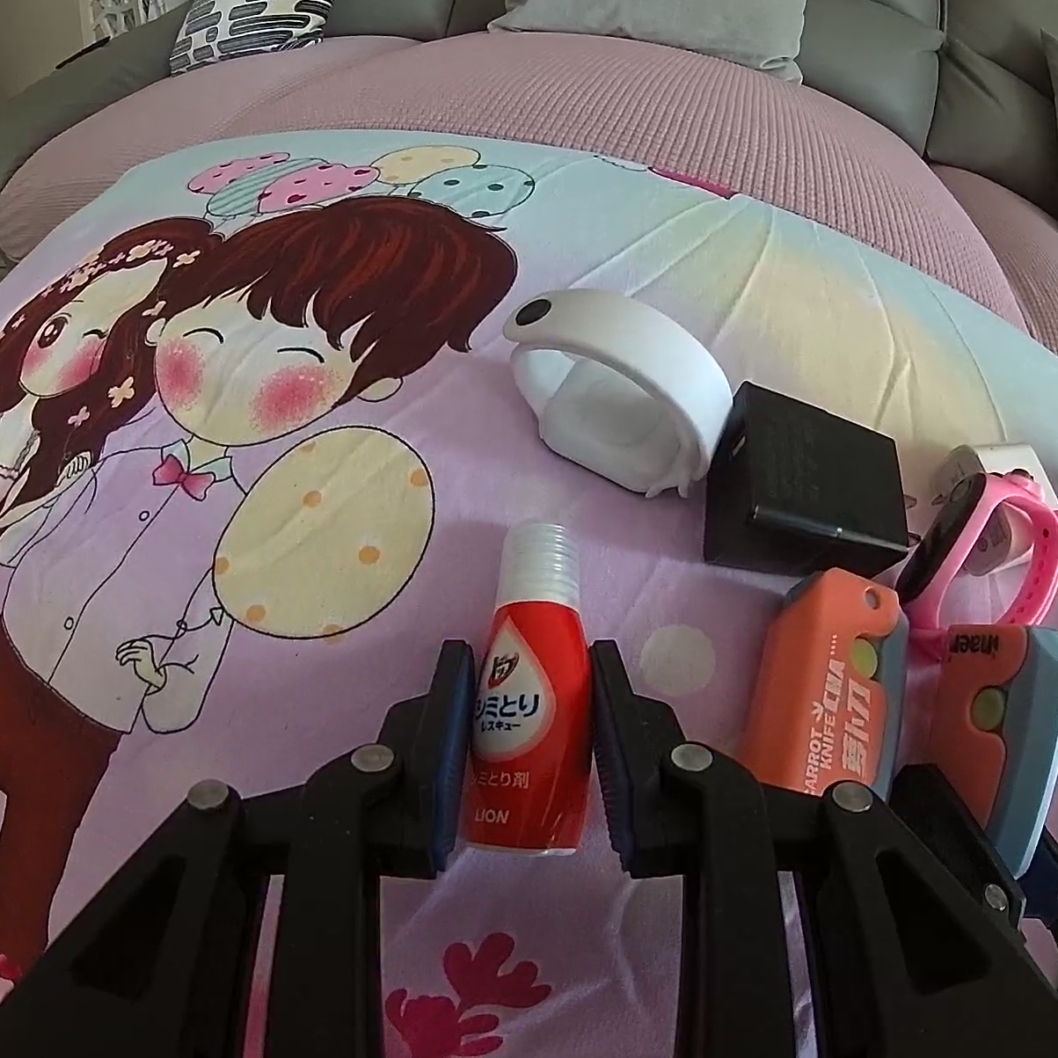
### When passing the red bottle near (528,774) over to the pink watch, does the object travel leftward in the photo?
no

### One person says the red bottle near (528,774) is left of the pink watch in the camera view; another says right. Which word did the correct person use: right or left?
left

